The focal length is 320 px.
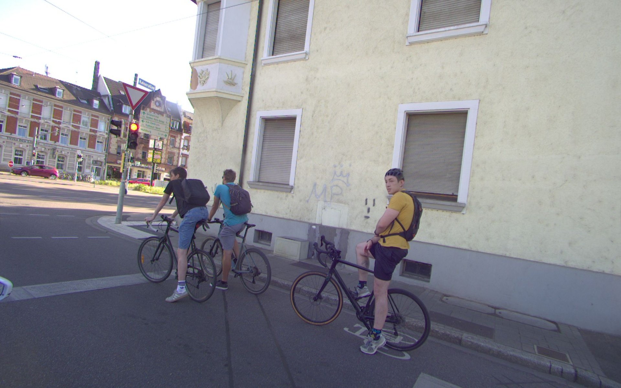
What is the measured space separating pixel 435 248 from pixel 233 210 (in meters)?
3.93

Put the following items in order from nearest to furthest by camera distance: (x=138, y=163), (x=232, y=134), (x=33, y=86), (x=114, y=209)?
(x=232, y=134)
(x=114, y=209)
(x=33, y=86)
(x=138, y=163)

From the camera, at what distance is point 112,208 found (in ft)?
49.4

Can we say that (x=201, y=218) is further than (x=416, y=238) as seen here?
Yes

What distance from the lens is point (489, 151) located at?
5903 mm

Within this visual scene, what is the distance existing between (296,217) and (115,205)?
12879 millimetres

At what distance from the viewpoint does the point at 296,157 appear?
26.7 ft

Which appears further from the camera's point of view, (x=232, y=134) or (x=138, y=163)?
(x=138, y=163)

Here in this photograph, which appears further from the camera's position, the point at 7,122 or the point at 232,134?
the point at 7,122

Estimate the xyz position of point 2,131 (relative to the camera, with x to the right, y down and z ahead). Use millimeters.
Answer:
(-42020, -9255, 43304)

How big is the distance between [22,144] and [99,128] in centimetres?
1052

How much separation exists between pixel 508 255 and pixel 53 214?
42.3 feet

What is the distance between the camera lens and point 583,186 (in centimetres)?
520

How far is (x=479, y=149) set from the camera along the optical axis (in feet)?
19.7

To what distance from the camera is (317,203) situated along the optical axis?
777 centimetres

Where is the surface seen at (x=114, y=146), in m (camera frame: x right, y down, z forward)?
(-34.36, -9.38, 55.42)

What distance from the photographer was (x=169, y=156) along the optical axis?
6465 cm

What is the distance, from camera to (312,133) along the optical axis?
7.92 meters

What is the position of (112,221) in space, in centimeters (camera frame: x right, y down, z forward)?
(-657, 60, 1052)

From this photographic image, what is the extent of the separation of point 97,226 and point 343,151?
24.6 ft

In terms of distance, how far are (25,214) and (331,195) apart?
959 cm

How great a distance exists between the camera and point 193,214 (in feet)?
14.1

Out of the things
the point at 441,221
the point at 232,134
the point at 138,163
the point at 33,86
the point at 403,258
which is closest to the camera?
the point at 403,258
